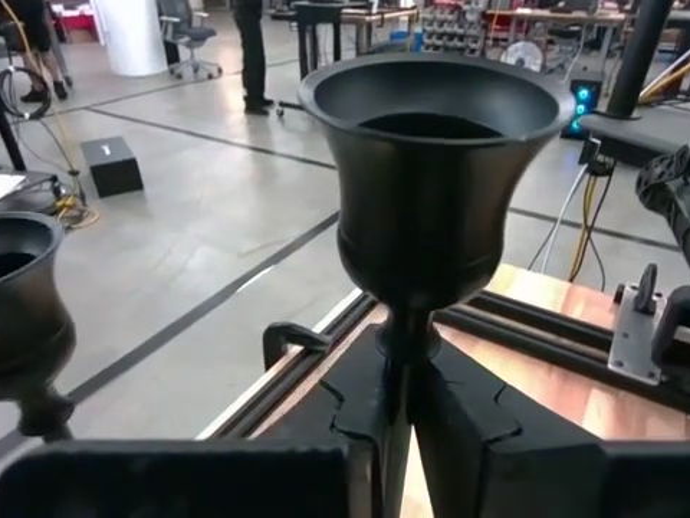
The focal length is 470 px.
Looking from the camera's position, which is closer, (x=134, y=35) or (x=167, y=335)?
(x=167, y=335)

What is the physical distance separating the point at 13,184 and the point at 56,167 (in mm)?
452

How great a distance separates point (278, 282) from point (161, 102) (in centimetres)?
355.3

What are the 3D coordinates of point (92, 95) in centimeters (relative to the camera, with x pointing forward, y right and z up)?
(503.2, -269.9, 174.7)

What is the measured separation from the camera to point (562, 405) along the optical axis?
1.547 ft

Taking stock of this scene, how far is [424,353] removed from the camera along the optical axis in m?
0.09

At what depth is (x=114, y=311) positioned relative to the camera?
203.4 cm

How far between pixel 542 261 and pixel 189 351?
5.635 feet

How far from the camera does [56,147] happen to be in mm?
3603

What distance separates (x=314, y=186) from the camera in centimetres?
311.0

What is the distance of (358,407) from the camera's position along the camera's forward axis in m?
0.07

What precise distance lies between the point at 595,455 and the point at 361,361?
2.01 inches

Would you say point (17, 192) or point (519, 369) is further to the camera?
point (17, 192)

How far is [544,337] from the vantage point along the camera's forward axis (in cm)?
53.8

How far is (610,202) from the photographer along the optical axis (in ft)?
9.36

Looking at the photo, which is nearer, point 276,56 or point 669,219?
point 669,219

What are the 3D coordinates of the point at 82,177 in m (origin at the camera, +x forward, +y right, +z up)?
(3.229, -1.801, 0.558)
